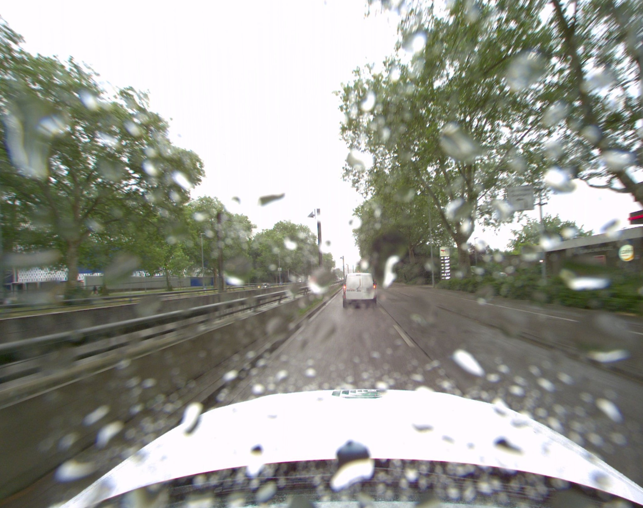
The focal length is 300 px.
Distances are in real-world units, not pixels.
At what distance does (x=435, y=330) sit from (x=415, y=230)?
4215 centimetres

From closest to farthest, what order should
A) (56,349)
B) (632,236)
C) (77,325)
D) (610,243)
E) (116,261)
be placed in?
(56,349), (77,325), (632,236), (610,243), (116,261)

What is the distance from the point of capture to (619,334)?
19.1ft

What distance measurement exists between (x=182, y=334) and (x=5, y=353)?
8.79 m

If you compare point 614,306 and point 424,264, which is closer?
point 614,306

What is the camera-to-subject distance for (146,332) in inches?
598

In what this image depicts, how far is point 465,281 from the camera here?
74.1 ft

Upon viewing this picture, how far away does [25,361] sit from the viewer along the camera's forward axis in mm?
9985

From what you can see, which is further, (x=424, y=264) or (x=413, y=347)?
(x=424, y=264)

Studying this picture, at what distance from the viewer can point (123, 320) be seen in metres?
13.9

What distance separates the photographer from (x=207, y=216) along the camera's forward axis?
67.6 meters

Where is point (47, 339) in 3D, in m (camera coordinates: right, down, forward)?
(-8.85, 2.80, 10.73)

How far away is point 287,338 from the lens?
7.71 metres

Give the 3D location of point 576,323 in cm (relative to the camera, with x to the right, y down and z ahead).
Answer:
(693, 184, 736)

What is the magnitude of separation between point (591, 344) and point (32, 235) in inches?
1901

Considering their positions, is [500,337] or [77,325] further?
[77,325]

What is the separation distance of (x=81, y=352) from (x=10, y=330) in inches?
102

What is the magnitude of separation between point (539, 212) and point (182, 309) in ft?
64.1

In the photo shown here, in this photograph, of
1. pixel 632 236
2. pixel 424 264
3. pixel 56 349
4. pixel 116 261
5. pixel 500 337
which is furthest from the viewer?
pixel 116 261

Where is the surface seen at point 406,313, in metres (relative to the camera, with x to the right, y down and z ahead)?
(3.64, 2.49, 12.33)

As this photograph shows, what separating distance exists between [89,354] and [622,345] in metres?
16.1

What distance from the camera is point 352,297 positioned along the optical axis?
47.7 ft

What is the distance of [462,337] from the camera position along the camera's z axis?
7.01 meters
